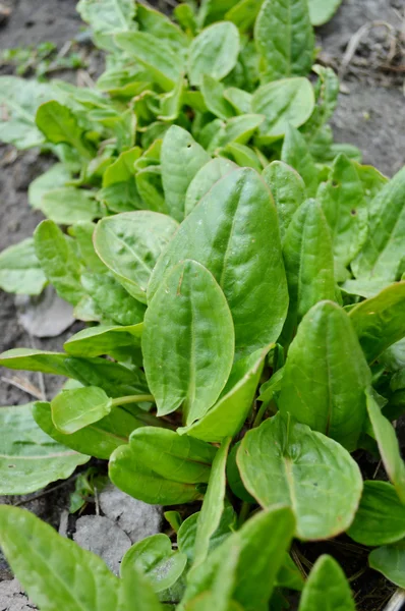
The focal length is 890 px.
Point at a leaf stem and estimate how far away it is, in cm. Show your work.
Pixel: (132, 399)
Edges: (111, 401), (154, 397)
Size in pixels = sqrt((154 - 111)^2 + (401 - 397)^2) = 43 px
Actual size ≈ 2.2 cm
Depth = focal length * actual size / size in pixels = 890 * 2.2 / 43 = 45.5 cm
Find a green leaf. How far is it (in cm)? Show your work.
Pixel: (239, 256)
Edges: (217, 182), (259, 347)
Size in pixels = sqrt((259 - 217)^2 + (347 - 182)^2) = 170 px
Actual size ≈ 8.0 cm
Depth = focal length * actual size / size in pixels = 890 * 8.0 / 170 = 41.9 cm
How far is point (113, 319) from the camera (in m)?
0.486
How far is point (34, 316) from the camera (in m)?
0.613
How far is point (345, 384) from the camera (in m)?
0.395
